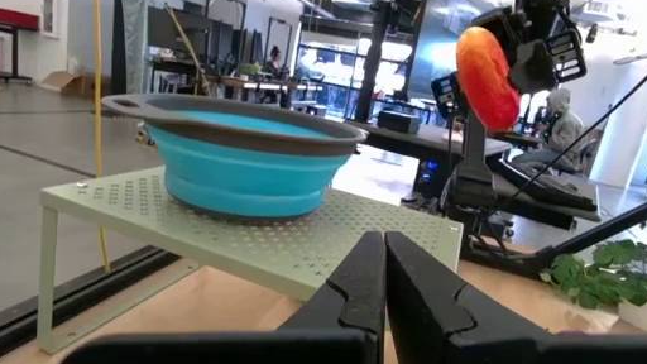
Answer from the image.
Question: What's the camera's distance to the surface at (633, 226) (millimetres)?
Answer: 668 millimetres

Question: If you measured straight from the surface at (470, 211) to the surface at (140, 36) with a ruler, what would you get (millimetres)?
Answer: 4947 millimetres

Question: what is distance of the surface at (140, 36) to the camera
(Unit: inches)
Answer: 186.4 inches

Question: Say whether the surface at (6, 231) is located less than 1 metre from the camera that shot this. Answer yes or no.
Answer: no

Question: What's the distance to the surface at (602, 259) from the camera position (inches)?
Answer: 24.4 inches

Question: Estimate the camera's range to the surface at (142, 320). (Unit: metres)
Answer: 0.435 metres

